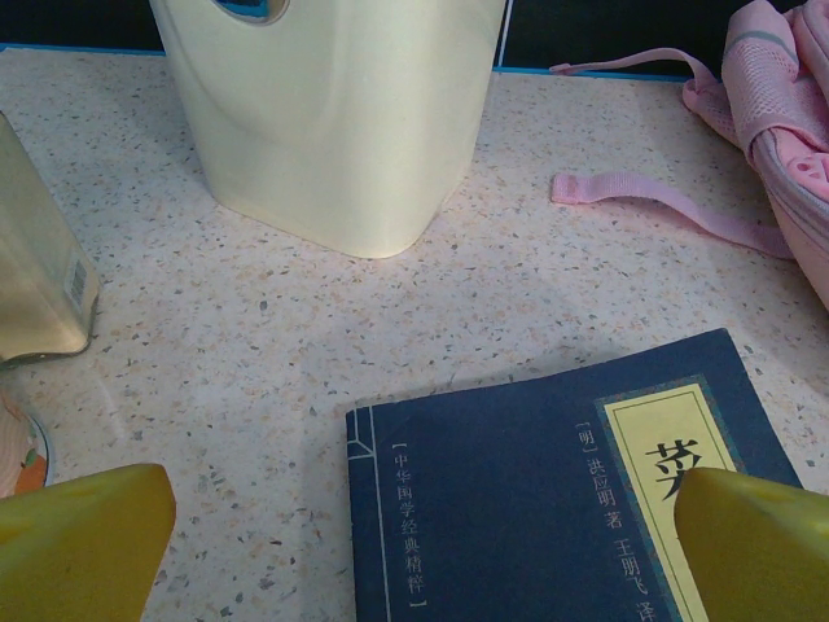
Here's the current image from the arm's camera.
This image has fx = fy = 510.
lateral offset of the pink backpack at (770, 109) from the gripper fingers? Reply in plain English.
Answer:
The lateral offset of the pink backpack at (770, 109) from the gripper fingertips is 7.5 inches right.
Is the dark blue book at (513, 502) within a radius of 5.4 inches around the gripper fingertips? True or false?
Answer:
true
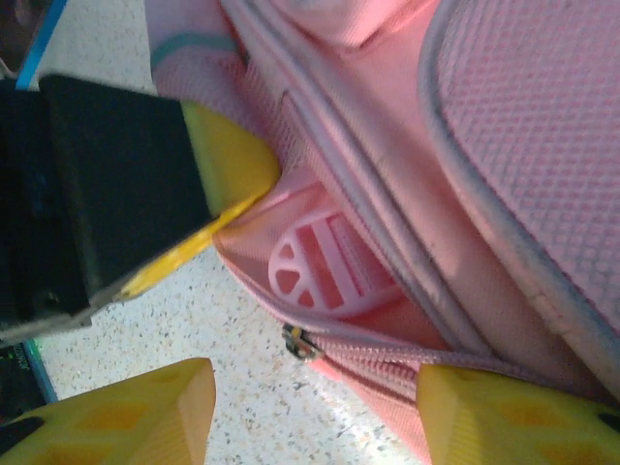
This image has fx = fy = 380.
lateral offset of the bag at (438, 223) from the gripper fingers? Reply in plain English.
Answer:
The lateral offset of the bag at (438, 223) from the gripper fingertips is 1.1 inches right.
